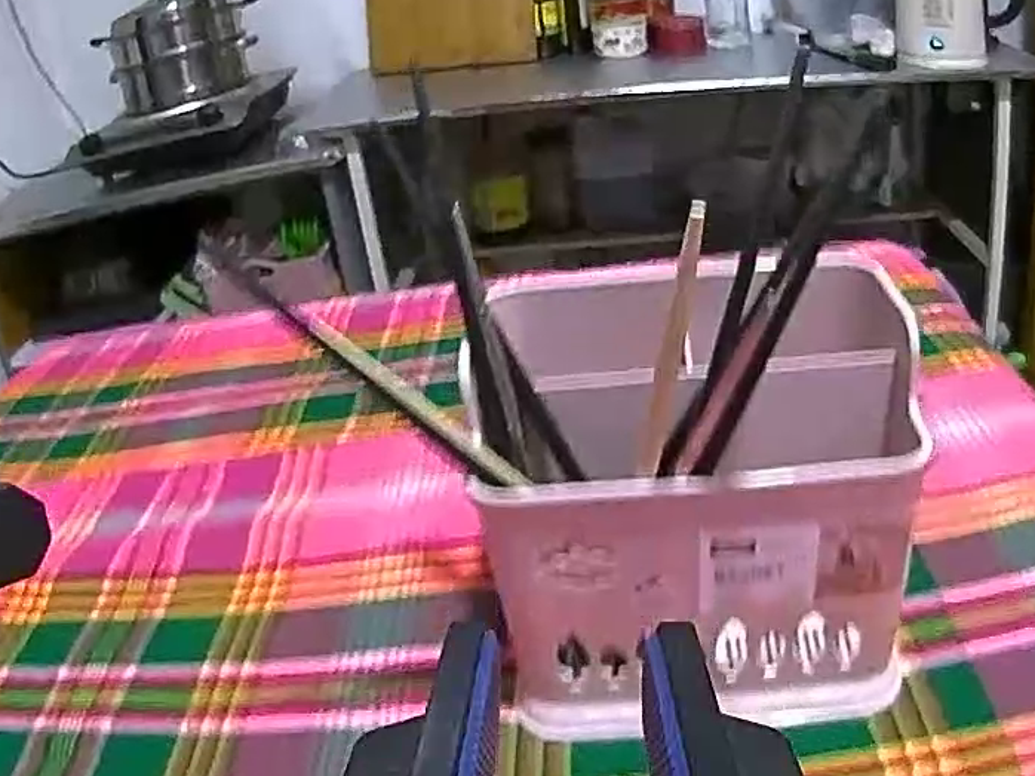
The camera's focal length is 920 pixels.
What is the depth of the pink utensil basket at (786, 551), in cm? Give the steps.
Real size ≈ 13.8 cm
Edge pixels: (479, 510), (921, 482)
Apparent size = √((921 − 479)² + (510 − 482)²) = 443 px
Depth = focal length × real size / apparent size = 920 × 13.8 / 443 = 28.7 cm
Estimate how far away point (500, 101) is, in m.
1.266
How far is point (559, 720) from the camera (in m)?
0.329
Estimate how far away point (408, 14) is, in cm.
155.9
